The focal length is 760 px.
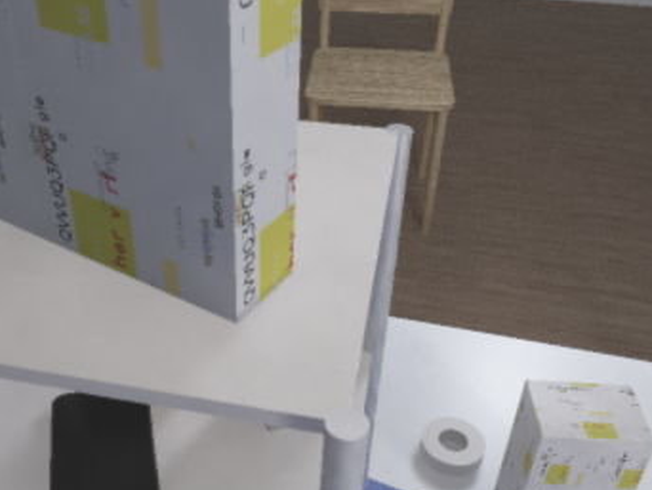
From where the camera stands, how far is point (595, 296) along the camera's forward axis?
7.565 ft

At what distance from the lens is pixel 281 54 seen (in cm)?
32.8

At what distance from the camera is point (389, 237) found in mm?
600

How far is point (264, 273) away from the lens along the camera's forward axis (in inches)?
14.97

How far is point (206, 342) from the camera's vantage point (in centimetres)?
36.1

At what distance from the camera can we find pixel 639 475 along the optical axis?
2.281 ft

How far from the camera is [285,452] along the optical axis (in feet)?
1.877

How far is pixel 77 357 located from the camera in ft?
1.137
